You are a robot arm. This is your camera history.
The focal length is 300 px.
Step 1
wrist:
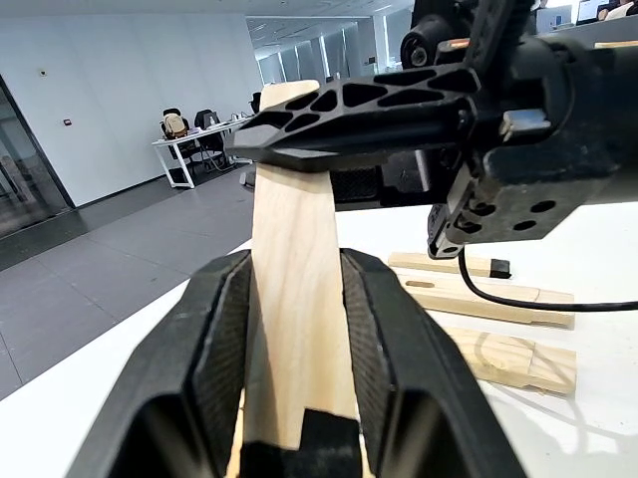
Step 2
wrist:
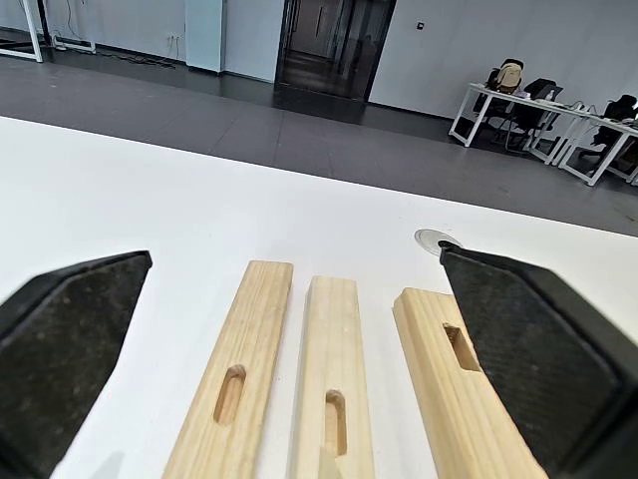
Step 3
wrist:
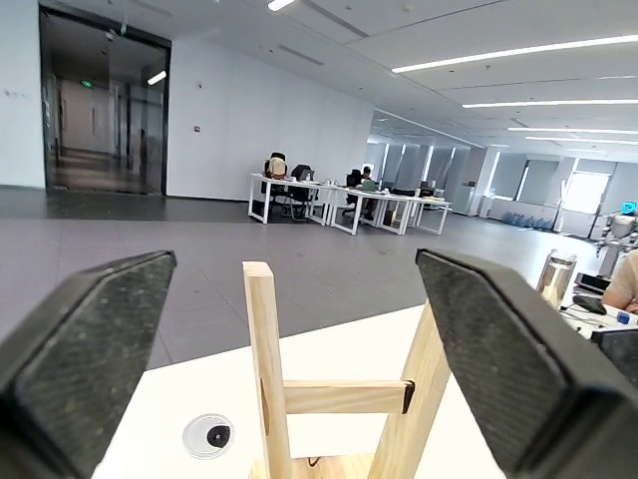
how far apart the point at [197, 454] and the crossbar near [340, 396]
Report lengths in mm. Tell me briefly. Best guess: 217 mm.
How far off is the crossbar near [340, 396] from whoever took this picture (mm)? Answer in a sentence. The crossbar near [340, 396] sits about 187 mm away.
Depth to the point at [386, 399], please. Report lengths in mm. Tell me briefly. 199 mm, roughly.
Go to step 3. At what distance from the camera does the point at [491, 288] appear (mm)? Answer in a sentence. I'd estimate 63 mm.
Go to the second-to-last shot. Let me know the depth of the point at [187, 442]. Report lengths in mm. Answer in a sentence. The camera is 141 mm from the point at [187, 442].
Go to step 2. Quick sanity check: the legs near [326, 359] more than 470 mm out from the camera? no
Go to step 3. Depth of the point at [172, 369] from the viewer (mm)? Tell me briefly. Around 423 mm.
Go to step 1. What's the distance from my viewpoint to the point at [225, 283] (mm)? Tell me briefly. Somewhere near 74 mm.
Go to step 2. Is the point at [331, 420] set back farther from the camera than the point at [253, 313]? no
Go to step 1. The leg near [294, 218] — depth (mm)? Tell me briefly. Close to 98 mm.
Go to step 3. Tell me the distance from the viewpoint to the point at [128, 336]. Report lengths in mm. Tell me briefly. Looks like 69 mm.
